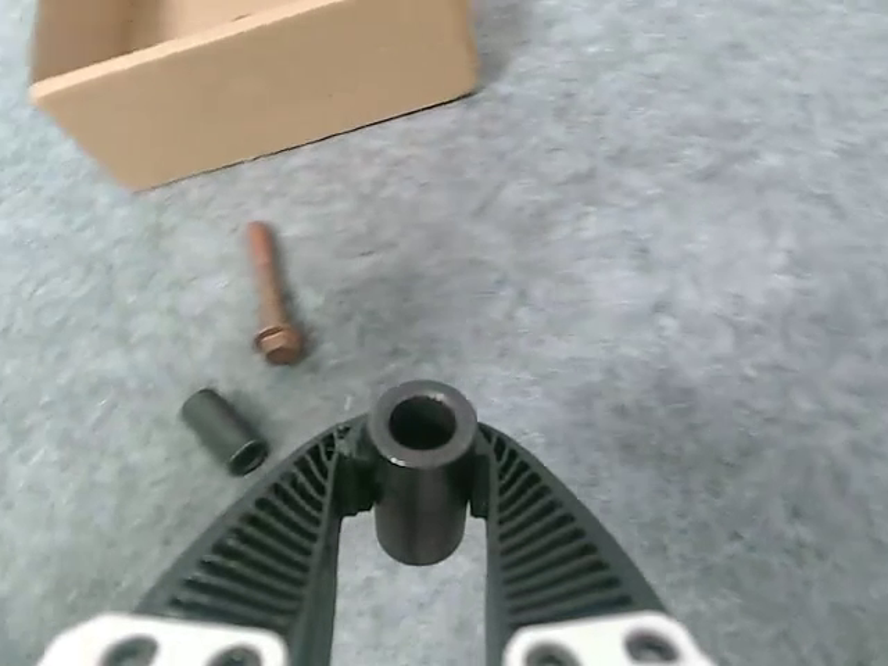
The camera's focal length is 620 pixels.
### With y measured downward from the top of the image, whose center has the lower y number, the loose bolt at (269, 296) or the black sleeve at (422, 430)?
the loose bolt

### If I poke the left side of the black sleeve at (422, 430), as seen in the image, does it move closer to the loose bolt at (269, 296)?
no

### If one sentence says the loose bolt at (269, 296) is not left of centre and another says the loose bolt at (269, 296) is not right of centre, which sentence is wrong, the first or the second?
the first

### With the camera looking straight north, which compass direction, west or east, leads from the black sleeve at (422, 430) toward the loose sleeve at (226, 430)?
west

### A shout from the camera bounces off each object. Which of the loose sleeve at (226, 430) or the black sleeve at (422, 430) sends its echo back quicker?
the black sleeve

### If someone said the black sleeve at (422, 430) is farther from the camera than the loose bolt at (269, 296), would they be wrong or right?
wrong

